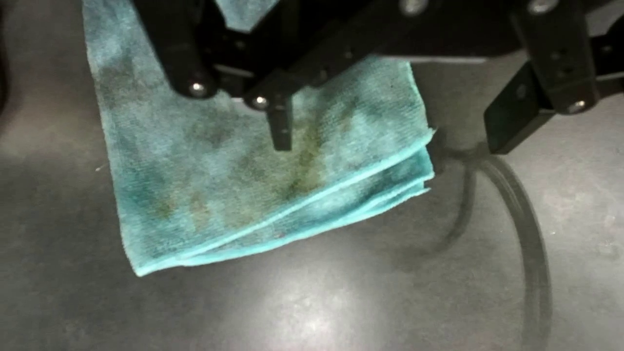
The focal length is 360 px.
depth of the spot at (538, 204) 7.5 inches
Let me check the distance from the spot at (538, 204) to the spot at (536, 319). 2.6 inches
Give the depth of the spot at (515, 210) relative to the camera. 7.6 inches
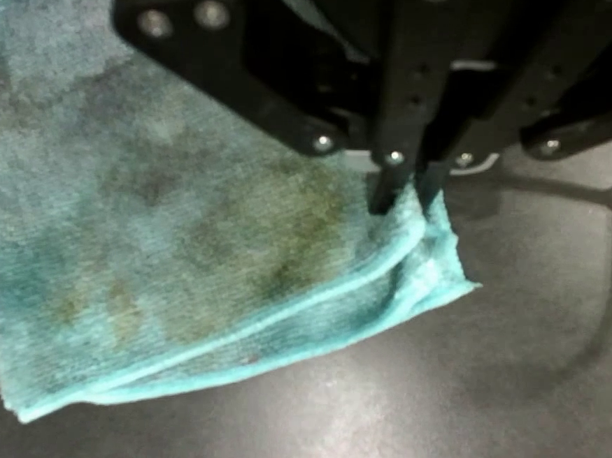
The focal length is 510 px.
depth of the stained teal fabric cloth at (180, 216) 6.6 inches
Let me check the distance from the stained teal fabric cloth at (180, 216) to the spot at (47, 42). 3.2 inches
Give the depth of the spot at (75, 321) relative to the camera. 6.6 inches
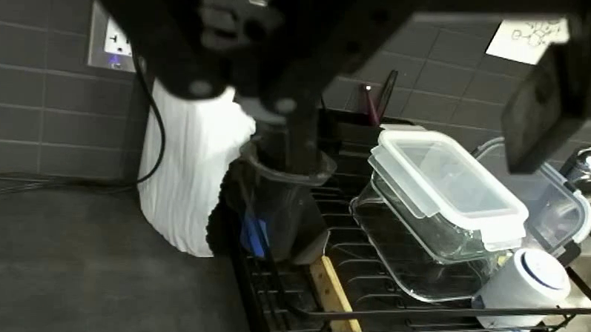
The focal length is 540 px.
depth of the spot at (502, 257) 21.9 inches
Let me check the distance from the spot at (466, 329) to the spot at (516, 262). 3.3 inches
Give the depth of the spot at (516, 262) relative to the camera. 21.1 inches
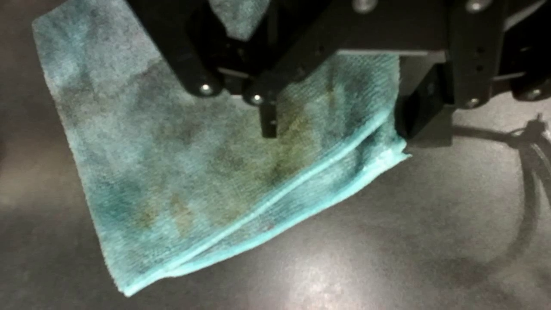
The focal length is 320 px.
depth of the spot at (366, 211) 6.6 inches
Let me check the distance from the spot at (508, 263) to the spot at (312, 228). 4.0 inches
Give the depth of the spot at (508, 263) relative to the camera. 6.4 inches
